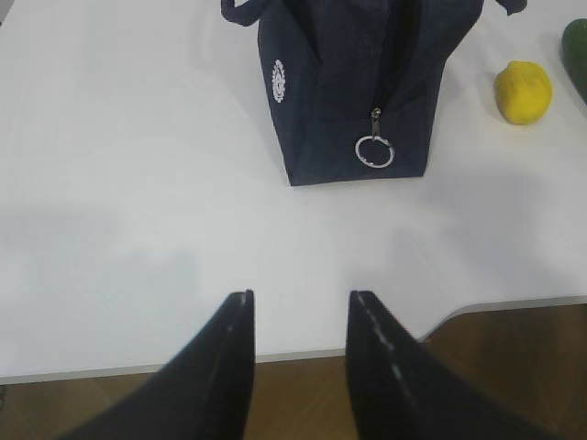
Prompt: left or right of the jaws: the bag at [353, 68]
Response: Right.

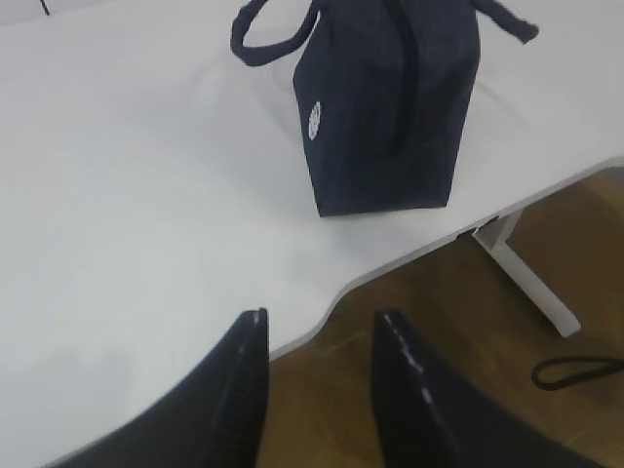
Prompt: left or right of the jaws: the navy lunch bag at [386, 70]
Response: Right.

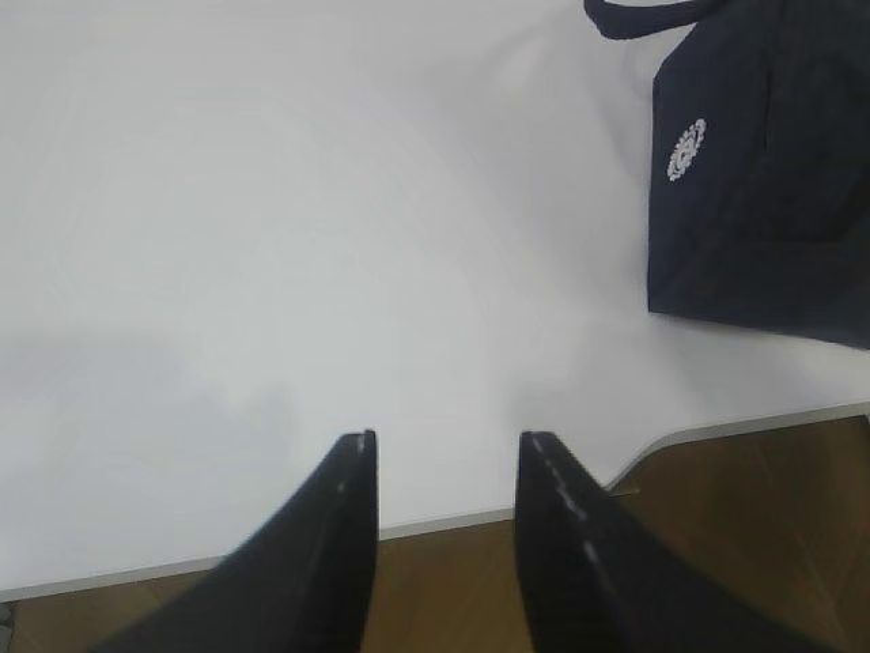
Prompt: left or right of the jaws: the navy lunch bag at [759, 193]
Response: Right.

